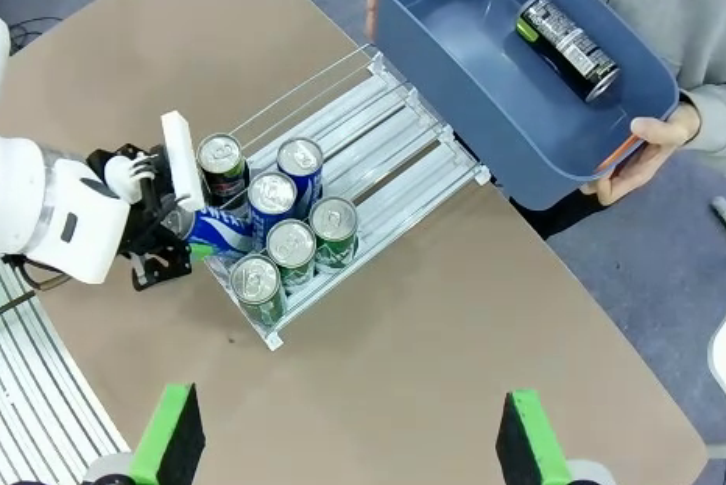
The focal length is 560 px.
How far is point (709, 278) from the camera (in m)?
1.686
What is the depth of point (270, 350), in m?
0.681
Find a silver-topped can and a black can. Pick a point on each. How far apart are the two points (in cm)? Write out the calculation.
Silver-topped can: pixel (290, 245), depth ≈ 57.7 cm
Black can: pixel (564, 44), depth ≈ 54.5 cm
Difference across the image ≈ 36.5 cm
Depth difference = 57.7 − 54.5 = 3.2 cm
Straight-line distance = √(difference across the image² + depth difference²) = √(36.5² + 3.2²) = 36.6 cm
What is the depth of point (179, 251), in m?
0.510
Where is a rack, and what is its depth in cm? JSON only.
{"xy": [394, 159], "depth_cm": 76.1}
